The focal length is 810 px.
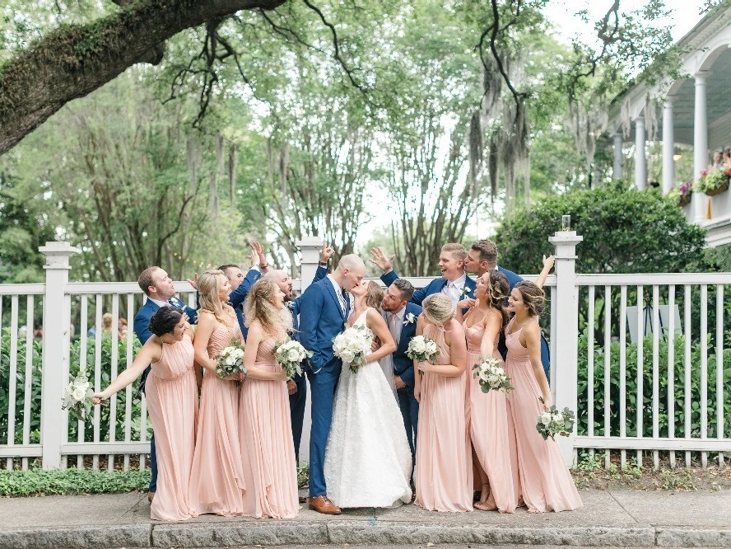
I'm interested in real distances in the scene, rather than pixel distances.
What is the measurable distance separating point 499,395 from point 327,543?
5.46 ft

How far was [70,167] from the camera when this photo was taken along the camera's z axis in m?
22.5

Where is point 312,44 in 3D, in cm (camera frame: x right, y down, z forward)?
(-136, -587, 2058)

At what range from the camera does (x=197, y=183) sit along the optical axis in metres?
22.7

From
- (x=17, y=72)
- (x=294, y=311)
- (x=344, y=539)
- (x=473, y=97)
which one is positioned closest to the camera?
(x=344, y=539)

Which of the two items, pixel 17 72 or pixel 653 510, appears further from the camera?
pixel 17 72

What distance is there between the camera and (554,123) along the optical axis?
25625 mm

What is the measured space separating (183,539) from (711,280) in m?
4.78

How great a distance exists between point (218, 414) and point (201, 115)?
387 inches

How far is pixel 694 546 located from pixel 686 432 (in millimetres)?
1828

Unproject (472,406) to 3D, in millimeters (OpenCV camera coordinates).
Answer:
(794, 977, 5996)

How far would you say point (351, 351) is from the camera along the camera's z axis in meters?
5.66

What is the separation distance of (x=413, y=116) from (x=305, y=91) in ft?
9.93

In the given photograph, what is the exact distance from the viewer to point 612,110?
77.6 feet

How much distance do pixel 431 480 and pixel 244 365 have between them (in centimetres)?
160

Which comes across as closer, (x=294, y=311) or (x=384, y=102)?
(x=294, y=311)

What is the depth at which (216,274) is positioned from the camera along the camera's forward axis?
5.85 m

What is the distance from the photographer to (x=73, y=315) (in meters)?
25.5

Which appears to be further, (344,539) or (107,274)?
(107,274)

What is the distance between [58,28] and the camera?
8.30 m

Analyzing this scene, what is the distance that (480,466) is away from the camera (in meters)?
6.08

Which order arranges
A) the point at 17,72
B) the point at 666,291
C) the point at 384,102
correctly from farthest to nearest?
the point at 384,102
the point at 666,291
the point at 17,72

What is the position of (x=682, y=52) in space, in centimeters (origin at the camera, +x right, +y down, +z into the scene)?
(480, -337, 1238)
